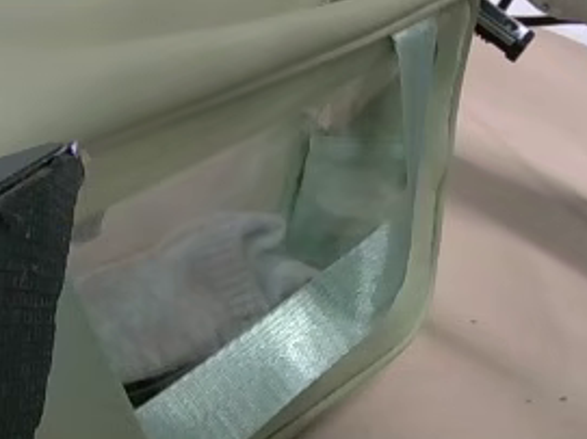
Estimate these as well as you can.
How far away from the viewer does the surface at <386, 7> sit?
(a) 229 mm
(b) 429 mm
a
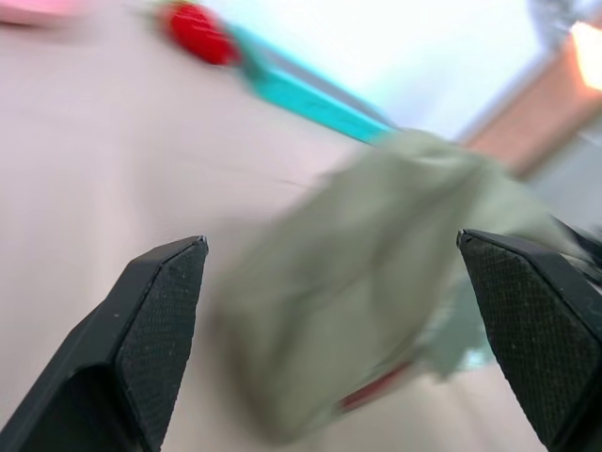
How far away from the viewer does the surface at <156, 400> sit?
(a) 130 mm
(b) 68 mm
b
